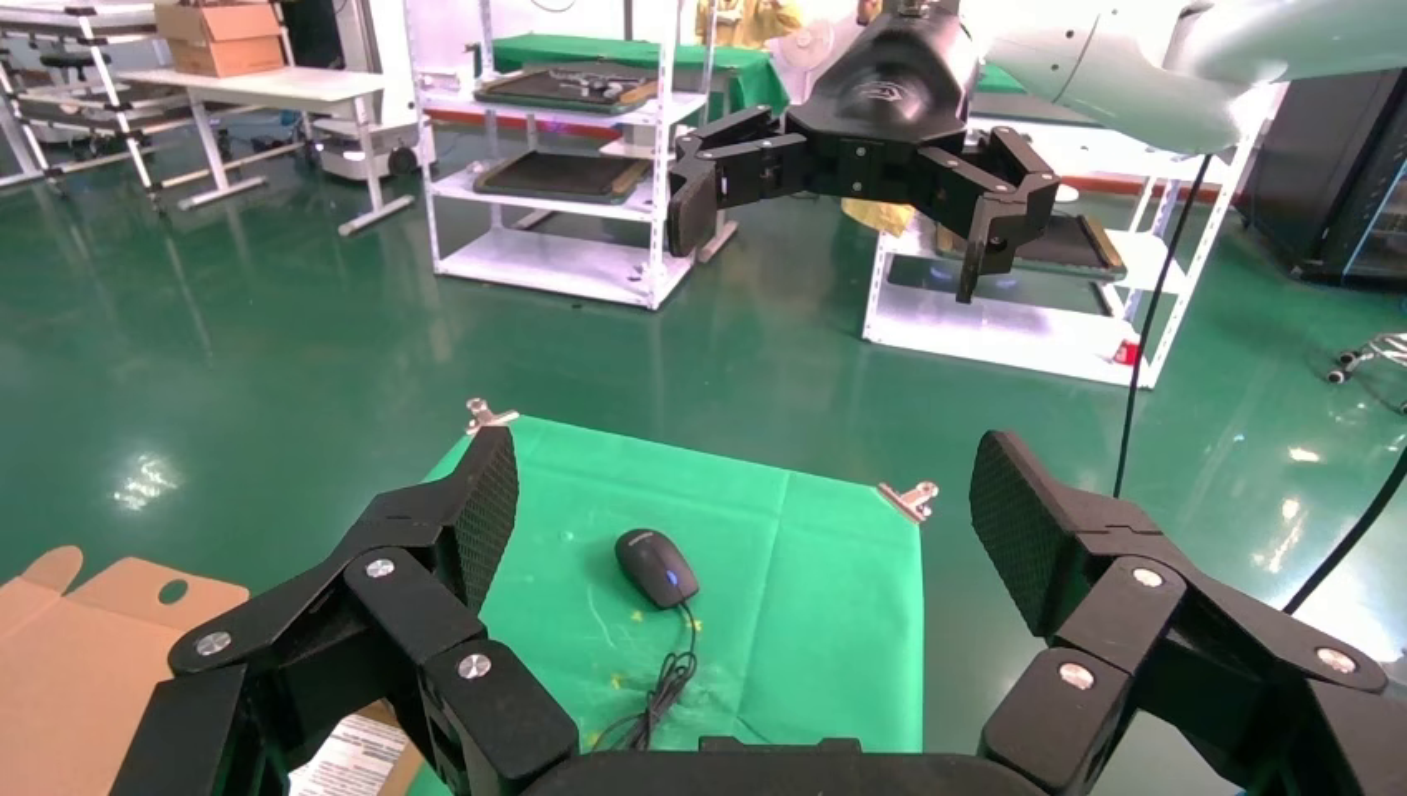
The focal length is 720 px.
> Determine whether the mouse is narrower than 0.03 metres. True or false?
false
> From the image, estimate how long the mouse really is. In m, please. Just the number.
0.092
> Estimate depth: the mouse. In m, please. Just the number.
0.750
